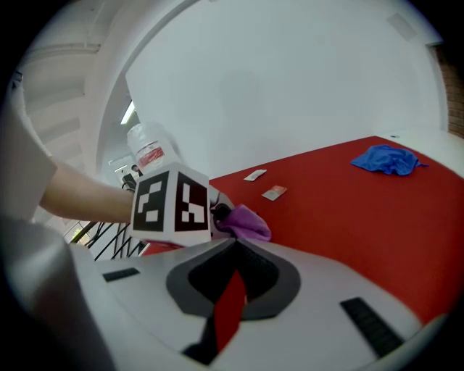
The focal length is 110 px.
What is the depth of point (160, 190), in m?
0.09
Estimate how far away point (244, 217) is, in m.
0.21
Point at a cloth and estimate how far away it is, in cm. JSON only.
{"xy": [243, 222], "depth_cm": 20.6}
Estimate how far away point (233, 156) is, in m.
0.69
